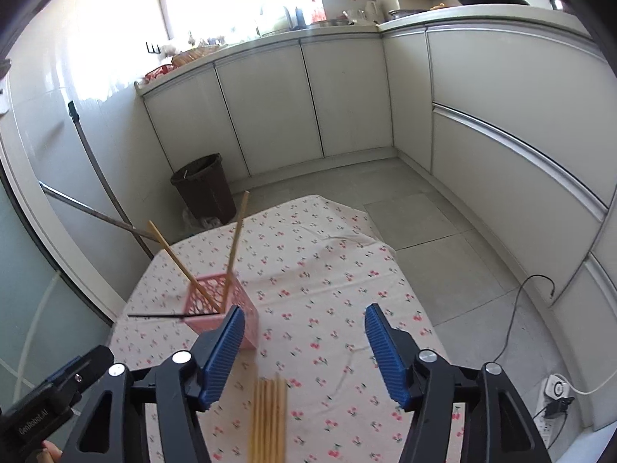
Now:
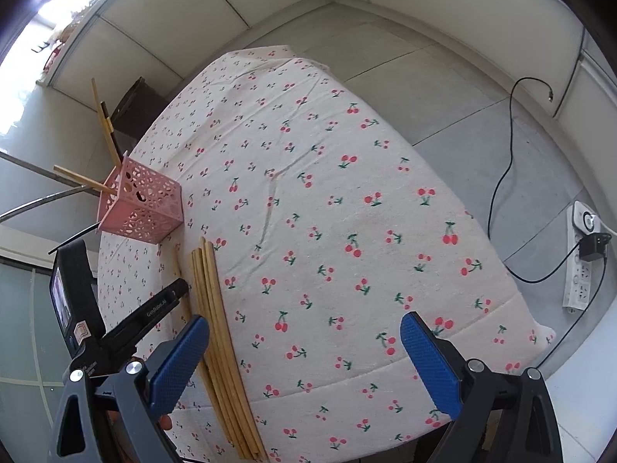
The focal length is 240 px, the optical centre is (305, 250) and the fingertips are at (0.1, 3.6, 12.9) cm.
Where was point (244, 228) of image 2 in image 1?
[319, 380]
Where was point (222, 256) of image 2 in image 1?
[294, 394]
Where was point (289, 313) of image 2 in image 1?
[342, 446]
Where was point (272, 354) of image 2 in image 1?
out of view
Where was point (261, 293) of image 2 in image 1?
[323, 429]
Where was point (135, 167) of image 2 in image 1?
[238, 287]
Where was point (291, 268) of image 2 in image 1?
[352, 419]
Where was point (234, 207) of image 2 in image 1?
[313, 360]
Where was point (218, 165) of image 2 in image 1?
[302, 318]
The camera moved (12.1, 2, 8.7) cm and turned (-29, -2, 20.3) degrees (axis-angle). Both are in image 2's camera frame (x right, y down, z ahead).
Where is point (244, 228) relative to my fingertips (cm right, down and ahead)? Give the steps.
Same point in image 1: (319, 380)
Lens distortion: too large to triangulate
Depth by eye: about 23.3 cm
Right of the camera: about -6.1 cm
Down from the camera: about -2.3 cm
From the fingertips = (right, down, depth) - fingertips = (-6.1, -2.3, 23.3) - (0.1, 3.6, 12.9) = (-6.2, -5.9, 10.4) cm
If I closed now, would that point be between the fingertips? no
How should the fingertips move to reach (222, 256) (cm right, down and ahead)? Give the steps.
Same point in image 1: (294, 394)
Lens distortion: too large to triangulate
Depth by eye: about 23.7 cm
Right of the camera: about -8.6 cm
Down from the camera: about 0.6 cm
From the fingertips = (right, down, depth) - fingertips = (-8.6, 0.6, 23.7) - (0.1, 3.6, 12.9) = (-8.7, -3.0, 10.8) cm
If I closed now, would that point be between the fingertips? no
